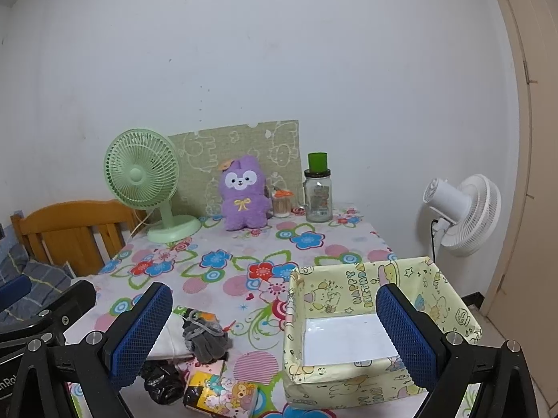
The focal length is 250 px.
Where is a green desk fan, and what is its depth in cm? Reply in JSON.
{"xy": [140, 161], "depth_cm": 53.1}
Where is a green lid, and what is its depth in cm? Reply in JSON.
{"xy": [316, 158], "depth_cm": 63.1}
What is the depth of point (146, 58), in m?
0.63
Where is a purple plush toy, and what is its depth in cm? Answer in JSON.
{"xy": [245, 205], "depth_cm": 67.2}
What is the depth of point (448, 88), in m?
0.65
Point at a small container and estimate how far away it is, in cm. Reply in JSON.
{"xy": [318, 203], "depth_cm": 66.4}
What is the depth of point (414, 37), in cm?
59.4
